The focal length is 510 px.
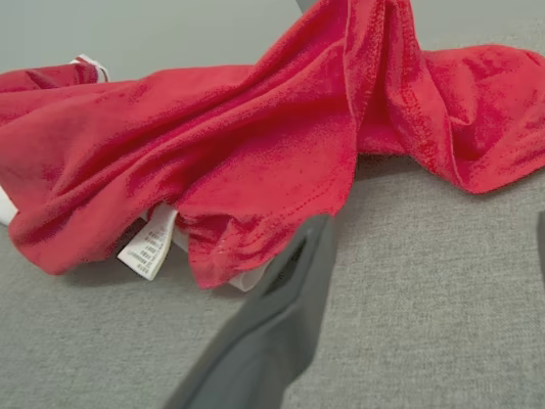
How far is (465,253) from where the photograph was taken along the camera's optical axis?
191 mm

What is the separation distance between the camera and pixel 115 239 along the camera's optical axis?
26.3cm

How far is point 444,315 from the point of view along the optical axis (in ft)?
0.58

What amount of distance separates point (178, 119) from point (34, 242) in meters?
0.11

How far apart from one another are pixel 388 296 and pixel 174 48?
2.337 ft

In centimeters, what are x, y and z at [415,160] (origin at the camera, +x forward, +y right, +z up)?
(24.5, 7.0, 2.2)

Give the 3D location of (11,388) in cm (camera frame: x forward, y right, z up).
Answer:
(27.9, -11.9, -8.6)

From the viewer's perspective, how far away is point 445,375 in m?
0.16

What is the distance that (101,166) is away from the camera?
269mm

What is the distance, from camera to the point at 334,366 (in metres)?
0.19

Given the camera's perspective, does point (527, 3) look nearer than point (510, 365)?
No

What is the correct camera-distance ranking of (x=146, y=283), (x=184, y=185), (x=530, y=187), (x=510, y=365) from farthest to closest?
(x=146, y=283) → (x=184, y=185) → (x=530, y=187) → (x=510, y=365)

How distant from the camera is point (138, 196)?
24.7 centimetres

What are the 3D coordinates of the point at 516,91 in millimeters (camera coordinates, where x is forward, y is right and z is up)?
(208, 108, 51)

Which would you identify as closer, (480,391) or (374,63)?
(480,391)

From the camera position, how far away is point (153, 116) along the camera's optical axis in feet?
0.82

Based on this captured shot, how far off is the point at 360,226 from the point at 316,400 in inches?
3.17

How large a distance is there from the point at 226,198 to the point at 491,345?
130 mm

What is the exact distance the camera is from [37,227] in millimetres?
297

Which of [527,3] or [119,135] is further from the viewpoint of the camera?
[527,3]

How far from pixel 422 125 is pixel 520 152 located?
1.76 inches

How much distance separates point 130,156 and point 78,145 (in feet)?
0.09

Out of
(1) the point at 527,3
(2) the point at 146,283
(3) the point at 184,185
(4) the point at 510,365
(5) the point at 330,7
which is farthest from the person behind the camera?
(1) the point at 527,3
